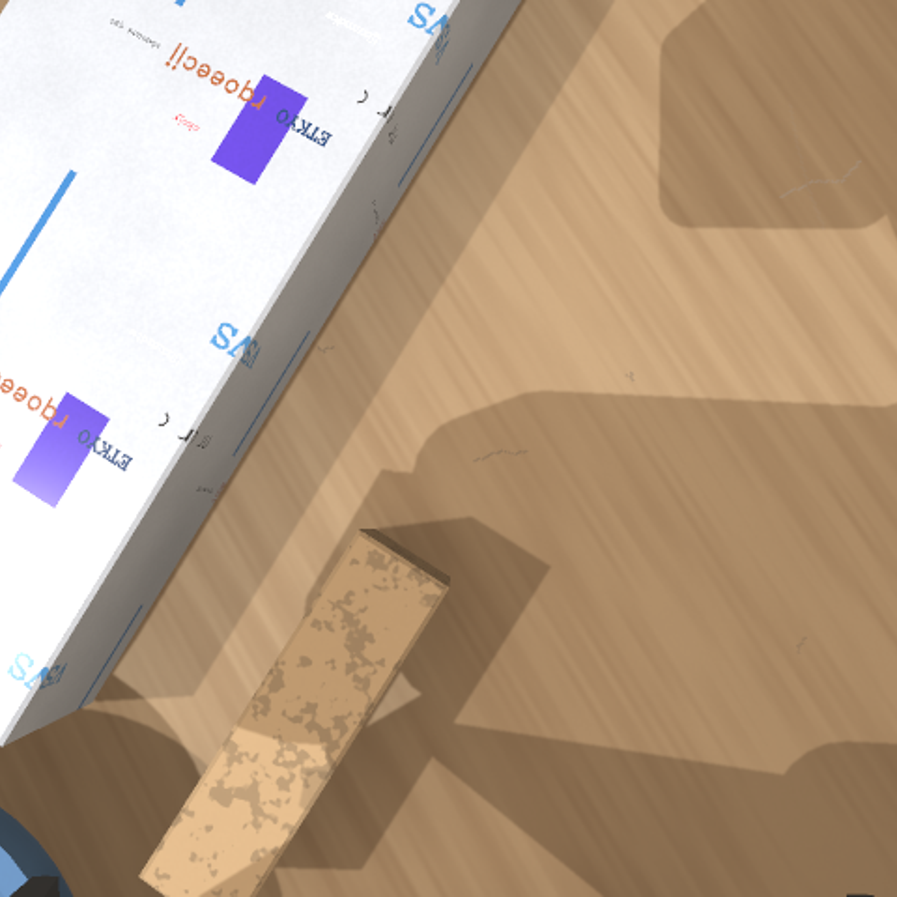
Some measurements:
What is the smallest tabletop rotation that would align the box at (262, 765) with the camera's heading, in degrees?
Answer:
36°.
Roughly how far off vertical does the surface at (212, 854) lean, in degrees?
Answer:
90°.
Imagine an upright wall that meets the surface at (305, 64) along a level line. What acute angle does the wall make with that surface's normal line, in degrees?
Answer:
0°.
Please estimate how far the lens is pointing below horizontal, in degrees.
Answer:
85°.
